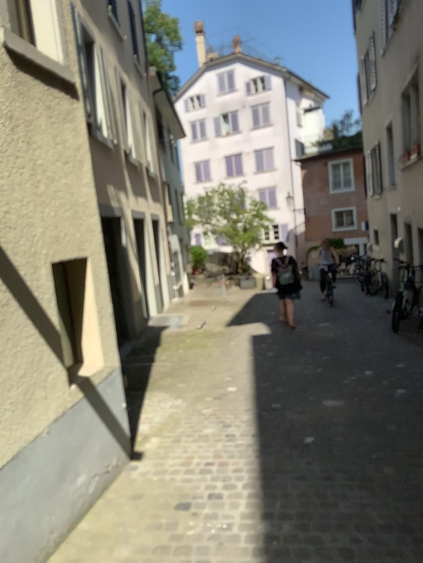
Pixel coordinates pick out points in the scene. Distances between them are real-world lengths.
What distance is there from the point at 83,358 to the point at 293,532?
5.35ft

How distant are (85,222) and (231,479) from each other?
1.91m

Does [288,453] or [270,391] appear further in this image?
[270,391]

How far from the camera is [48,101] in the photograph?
2.70m

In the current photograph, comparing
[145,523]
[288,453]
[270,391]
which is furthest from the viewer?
[270,391]

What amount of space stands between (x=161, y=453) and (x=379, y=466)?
154cm

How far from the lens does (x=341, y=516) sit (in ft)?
7.97

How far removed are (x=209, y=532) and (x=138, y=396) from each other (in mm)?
1472

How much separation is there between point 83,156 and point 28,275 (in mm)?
1083

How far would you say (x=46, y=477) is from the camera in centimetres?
236

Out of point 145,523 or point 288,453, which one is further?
point 288,453

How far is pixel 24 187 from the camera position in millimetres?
2371

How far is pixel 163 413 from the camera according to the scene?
4.32 metres

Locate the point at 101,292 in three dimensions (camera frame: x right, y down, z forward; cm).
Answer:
(-78, 9, 325)

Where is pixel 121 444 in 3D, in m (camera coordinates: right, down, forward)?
(-0.65, 1.18, 3.31)

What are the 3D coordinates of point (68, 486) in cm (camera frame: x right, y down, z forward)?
(-80, 115, 256)

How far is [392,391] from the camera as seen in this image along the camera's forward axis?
14.3ft

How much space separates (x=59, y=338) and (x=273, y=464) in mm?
1628

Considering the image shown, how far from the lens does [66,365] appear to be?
2.68 metres

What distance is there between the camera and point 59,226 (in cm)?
272

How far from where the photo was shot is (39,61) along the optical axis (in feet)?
8.52

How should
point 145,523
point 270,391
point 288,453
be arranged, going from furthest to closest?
point 270,391 > point 288,453 > point 145,523
